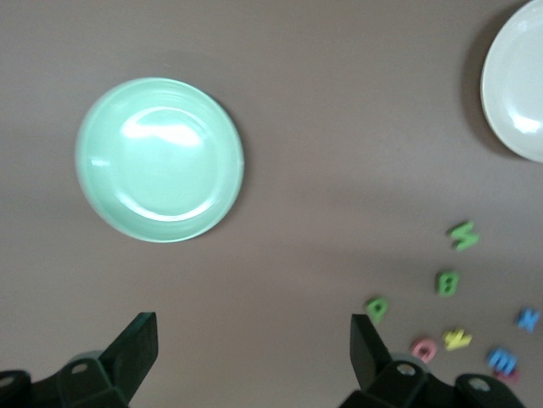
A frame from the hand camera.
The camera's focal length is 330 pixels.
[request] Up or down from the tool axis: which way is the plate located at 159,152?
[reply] Up
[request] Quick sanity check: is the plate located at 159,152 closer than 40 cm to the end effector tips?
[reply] Yes
